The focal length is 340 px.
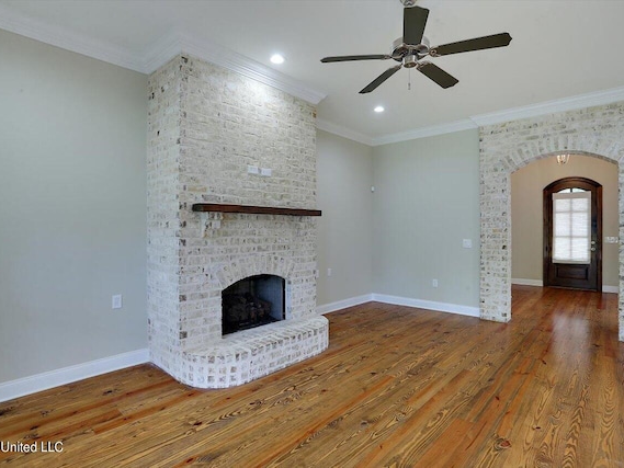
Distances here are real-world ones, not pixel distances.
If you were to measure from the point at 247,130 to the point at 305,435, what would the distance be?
2.82 metres

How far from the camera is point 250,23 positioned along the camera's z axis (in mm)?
2873

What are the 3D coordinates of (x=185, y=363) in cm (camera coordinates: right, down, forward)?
(-110, 114, 303)

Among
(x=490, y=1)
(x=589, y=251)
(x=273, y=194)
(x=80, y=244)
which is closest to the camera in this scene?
(x=490, y=1)

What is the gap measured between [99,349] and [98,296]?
19.4 inches

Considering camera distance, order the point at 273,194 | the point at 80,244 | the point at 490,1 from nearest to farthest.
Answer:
1. the point at 490,1
2. the point at 80,244
3. the point at 273,194

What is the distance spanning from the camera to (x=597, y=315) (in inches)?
213

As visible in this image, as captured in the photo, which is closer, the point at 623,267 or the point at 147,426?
the point at 147,426

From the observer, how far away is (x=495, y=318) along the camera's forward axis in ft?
16.5

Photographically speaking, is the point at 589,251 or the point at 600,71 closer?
the point at 600,71

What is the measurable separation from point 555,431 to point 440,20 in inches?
125

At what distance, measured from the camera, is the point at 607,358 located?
11.7 ft

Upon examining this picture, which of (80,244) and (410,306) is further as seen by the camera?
(410,306)

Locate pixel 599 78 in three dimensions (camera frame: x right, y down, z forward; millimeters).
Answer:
(3229, -1748, 3781)

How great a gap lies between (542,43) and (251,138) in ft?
9.45

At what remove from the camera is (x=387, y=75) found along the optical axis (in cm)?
276

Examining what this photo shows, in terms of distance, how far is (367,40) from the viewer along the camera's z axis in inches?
121

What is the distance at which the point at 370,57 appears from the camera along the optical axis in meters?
2.50

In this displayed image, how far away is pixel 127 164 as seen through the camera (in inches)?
135

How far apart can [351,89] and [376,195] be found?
2.62 m

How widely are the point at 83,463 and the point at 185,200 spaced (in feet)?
6.52

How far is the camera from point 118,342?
11.1ft

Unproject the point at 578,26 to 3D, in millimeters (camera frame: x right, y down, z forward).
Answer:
(2232, -1735, 2822)
